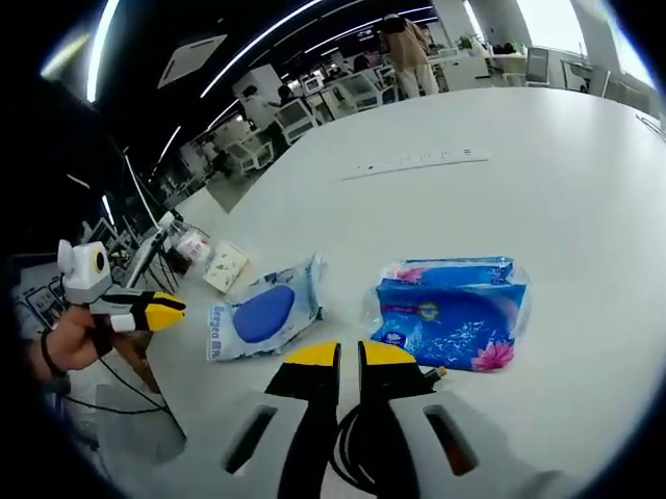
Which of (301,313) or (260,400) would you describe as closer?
(260,400)

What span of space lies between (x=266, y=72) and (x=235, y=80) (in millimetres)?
789

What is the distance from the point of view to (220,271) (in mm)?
334

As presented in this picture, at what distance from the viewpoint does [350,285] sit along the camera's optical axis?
0.253m

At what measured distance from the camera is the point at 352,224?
1.084 feet

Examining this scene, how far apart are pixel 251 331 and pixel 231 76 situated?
5.918m

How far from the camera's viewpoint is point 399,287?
18.1 centimetres

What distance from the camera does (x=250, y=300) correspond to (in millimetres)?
296

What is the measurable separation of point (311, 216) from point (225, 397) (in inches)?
13.14

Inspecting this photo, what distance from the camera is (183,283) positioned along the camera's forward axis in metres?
0.495

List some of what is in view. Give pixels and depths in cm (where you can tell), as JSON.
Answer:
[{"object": "wipes pack", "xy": [260, 313], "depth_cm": 26.8}, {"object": "tissue pack", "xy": [453, 307], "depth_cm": 16.4}, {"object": "strip", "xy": [416, 162], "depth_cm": 37.0}, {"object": "cable", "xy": [354, 446]}]

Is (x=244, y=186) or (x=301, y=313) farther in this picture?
(x=244, y=186)

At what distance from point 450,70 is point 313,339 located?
3.077 metres

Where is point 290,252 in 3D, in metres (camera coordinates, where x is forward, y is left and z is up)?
(0.351, 0.086, -0.014)

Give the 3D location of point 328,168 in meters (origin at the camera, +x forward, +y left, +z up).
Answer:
(0.523, 0.037, 0.186)

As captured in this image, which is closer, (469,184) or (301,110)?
(469,184)

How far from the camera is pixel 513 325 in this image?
125mm

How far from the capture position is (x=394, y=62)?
1.795 meters
